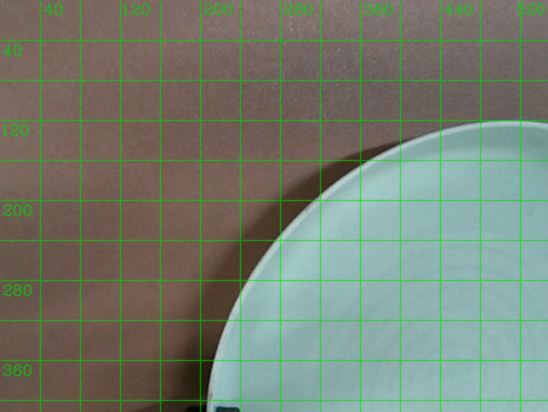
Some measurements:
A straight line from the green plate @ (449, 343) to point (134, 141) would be 121 millimeters long.
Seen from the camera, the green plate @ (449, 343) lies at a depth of 171 millimeters.
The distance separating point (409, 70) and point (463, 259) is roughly 61 millimeters.
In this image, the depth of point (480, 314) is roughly 172 millimeters.
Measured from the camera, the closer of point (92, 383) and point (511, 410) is point (92, 383).
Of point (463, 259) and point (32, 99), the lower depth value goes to point (32, 99).
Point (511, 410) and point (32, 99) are 188 millimeters apart.
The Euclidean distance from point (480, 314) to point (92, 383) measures 128 millimeters.
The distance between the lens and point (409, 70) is 158 millimeters.
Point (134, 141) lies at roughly 140 millimeters from the camera.
